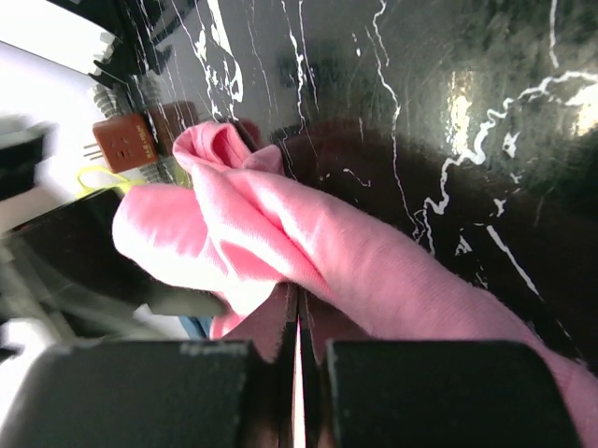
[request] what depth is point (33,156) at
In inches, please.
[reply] 8.7
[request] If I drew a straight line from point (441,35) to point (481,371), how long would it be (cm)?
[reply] 6.6
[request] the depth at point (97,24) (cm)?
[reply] 24.4
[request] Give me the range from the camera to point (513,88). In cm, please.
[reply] 6.5
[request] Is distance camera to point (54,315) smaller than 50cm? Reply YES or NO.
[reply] YES
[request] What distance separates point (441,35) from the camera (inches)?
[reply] 2.8
